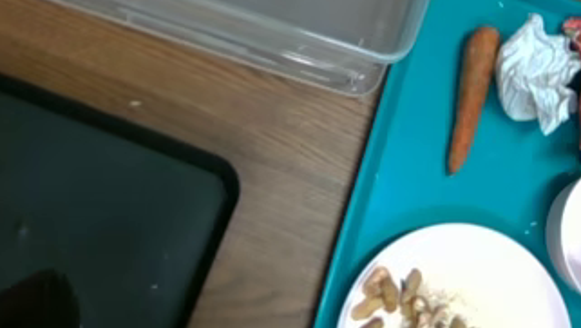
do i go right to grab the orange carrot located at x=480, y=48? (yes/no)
Yes
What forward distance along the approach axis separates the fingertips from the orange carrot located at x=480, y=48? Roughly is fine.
15 inches
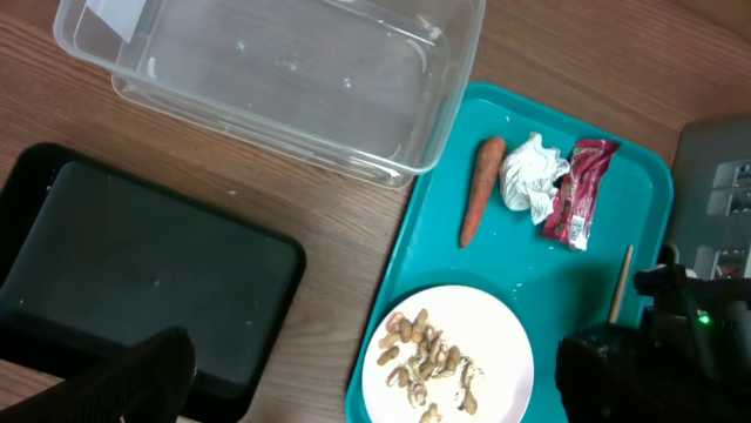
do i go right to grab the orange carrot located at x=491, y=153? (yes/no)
Yes
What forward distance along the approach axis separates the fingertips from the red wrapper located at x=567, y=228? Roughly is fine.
12 inches
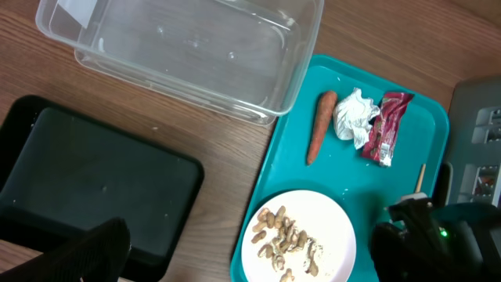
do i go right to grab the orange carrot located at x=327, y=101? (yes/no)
Yes
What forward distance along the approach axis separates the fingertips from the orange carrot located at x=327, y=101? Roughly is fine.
13 inches
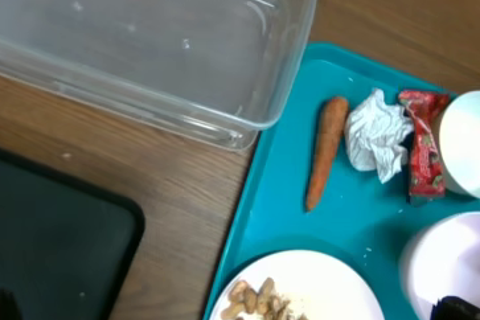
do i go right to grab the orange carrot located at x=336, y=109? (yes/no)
Yes
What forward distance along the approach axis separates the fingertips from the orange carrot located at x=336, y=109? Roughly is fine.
14 inches
